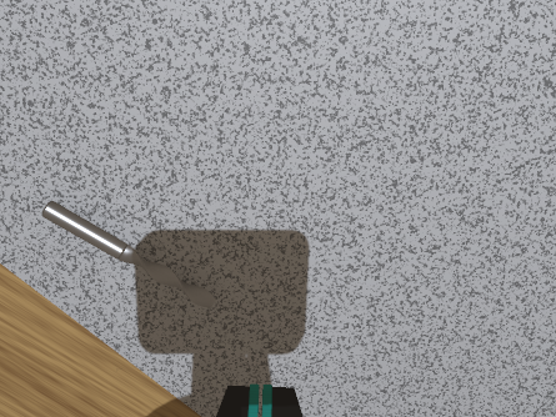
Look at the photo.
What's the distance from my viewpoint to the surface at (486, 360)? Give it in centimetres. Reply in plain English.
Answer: 23.4 cm.
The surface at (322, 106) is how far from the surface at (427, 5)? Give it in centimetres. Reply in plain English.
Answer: Looks like 4.9 cm.
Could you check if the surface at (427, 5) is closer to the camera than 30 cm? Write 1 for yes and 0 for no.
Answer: 1
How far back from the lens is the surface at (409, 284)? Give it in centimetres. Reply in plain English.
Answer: The camera is 22.3 cm from the surface at (409, 284).
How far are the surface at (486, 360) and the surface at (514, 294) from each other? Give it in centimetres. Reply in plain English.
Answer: I'd say 3.3 cm.
